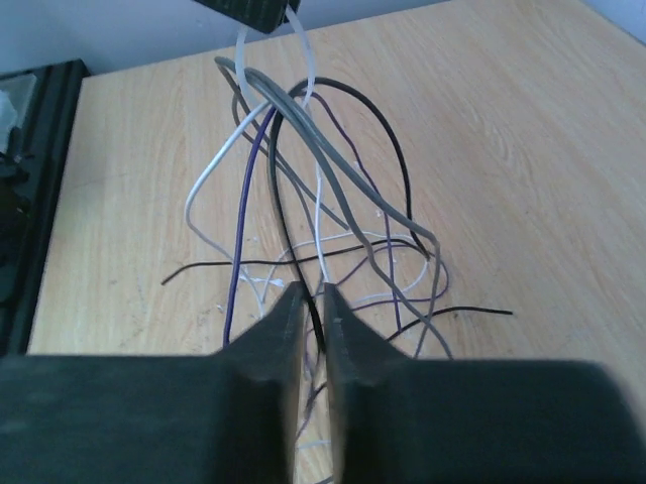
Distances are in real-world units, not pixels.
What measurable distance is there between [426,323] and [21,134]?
51.3 centimetres

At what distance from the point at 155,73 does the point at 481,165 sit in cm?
44.5

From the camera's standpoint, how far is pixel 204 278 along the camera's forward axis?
1.119ft

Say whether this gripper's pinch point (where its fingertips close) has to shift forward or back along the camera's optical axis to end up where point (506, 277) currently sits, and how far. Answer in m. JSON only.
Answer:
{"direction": "forward", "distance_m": 0.168}

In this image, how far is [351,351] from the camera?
84 mm

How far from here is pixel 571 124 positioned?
0.411 meters

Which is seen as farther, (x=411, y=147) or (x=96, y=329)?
(x=411, y=147)

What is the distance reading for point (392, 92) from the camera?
1.535ft

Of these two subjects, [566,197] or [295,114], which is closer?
[295,114]

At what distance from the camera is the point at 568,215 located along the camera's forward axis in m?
0.346

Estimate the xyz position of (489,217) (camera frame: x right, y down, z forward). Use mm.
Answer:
(146, -24, 353)

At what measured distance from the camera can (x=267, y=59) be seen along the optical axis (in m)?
0.533

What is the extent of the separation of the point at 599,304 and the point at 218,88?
47.1 centimetres

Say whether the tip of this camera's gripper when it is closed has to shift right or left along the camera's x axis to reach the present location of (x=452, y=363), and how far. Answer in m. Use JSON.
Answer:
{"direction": "right", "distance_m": 0.017}

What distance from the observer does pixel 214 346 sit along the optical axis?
0.305 meters

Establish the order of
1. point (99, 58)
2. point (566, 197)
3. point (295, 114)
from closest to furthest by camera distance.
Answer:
point (295, 114) → point (566, 197) → point (99, 58)

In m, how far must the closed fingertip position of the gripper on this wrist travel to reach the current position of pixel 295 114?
0.064

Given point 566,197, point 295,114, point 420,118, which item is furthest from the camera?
point 420,118

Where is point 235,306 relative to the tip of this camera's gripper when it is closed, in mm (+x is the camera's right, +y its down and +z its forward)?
(-68, 32, 175)

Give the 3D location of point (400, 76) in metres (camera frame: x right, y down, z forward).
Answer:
(0.092, -0.207, 0.485)

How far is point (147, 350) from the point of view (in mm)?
308

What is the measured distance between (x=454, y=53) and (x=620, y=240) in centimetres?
30.9

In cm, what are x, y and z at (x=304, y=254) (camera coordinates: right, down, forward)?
(-1.8, 0.9, 34.7)

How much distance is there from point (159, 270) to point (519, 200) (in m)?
0.330

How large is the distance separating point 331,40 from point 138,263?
0.398 metres

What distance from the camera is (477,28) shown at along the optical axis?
53.4 centimetres

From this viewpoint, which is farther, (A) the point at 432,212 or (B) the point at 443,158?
(B) the point at 443,158
